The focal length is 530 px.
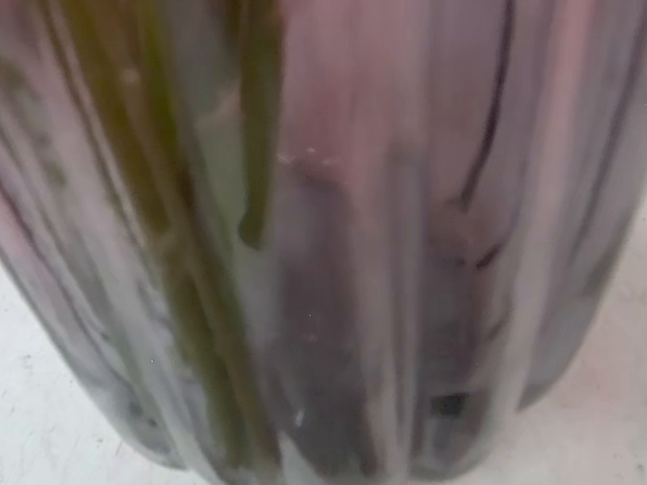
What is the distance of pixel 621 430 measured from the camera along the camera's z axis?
4.57 inches

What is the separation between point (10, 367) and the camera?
129 mm

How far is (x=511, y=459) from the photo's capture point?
11.4cm

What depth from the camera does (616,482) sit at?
4.37 inches

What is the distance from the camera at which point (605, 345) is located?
12.6cm

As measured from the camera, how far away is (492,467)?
0.113 m

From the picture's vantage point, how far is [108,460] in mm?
115
